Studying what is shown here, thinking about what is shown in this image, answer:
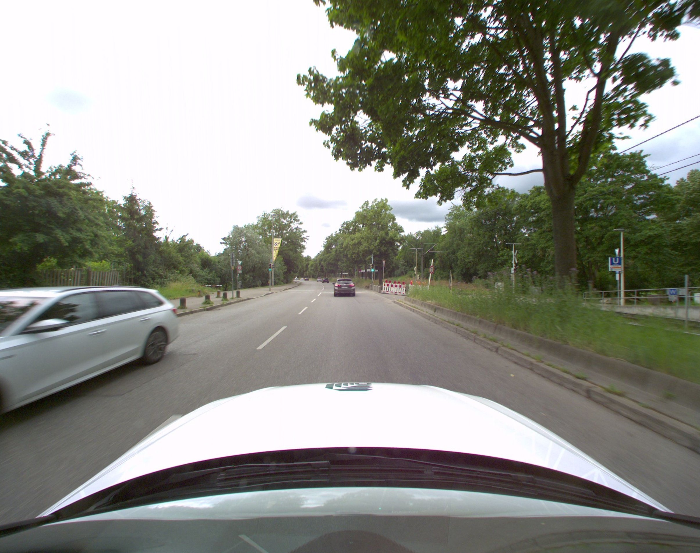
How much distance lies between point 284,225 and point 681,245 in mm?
58884

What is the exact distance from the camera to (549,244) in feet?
96.4

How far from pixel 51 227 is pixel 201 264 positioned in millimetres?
28484

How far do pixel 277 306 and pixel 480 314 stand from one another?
10.5 metres

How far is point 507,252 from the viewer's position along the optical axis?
34.2m

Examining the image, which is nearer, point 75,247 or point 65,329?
point 65,329

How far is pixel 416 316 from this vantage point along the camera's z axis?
1080cm

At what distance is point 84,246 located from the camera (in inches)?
569

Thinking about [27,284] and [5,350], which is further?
[27,284]

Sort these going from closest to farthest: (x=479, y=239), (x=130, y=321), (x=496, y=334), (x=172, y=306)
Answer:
(x=130, y=321)
(x=172, y=306)
(x=496, y=334)
(x=479, y=239)

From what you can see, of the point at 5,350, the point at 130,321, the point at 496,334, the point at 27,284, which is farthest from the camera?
the point at 27,284

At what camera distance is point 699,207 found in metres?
29.2

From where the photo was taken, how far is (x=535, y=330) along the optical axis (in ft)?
18.1

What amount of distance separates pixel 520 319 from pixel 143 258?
92.3ft

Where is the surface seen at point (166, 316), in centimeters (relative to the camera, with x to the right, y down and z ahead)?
(-359, 77, 544)

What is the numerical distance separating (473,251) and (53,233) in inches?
1603

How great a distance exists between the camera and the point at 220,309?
572 inches

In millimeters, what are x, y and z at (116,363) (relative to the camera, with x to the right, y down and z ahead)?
(-3528, 1288, 4193)

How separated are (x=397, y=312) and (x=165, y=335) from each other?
8929 mm

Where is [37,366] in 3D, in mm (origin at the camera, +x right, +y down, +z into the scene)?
(-3549, 1008, 3140)

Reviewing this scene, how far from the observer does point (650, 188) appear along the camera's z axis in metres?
25.4

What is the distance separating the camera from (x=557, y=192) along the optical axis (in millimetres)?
7792
